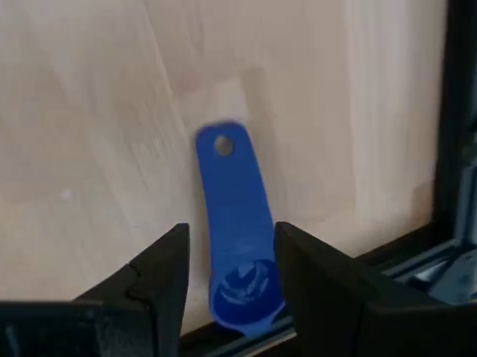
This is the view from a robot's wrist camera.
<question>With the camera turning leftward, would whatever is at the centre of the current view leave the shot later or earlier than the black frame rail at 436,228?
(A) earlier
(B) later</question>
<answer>B</answer>
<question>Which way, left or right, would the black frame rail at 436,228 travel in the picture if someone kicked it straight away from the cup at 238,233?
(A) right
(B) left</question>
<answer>A</answer>
